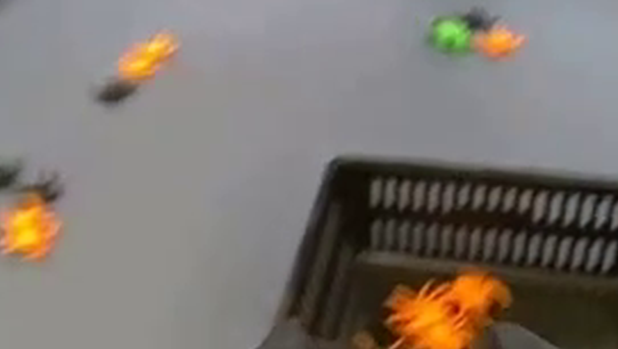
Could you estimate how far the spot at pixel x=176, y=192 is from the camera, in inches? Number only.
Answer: 17.0
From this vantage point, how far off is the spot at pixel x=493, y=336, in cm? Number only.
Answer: 9.8
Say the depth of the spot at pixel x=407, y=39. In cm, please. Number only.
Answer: 53.9
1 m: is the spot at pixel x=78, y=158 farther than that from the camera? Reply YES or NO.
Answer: NO
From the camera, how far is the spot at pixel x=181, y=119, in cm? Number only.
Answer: 48.7
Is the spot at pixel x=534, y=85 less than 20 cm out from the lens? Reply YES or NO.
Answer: NO
